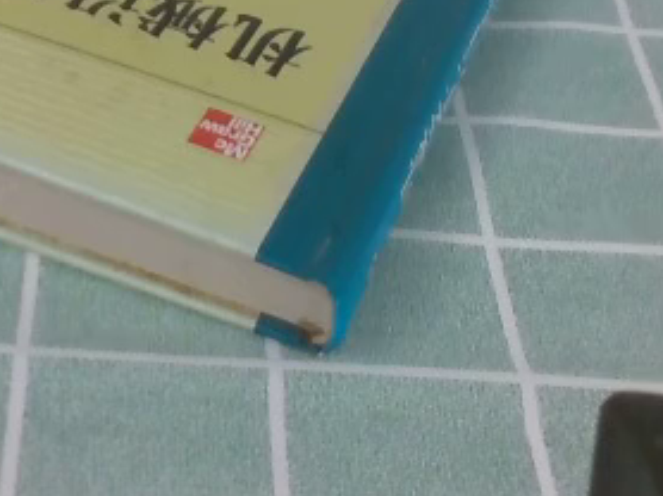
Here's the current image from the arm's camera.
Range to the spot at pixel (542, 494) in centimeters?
27.8 centimeters
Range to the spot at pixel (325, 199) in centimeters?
29.4 centimeters
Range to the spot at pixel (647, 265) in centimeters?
32.8 centimeters
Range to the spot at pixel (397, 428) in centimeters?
28.5 centimeters
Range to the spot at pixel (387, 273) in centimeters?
31.6 centimeters
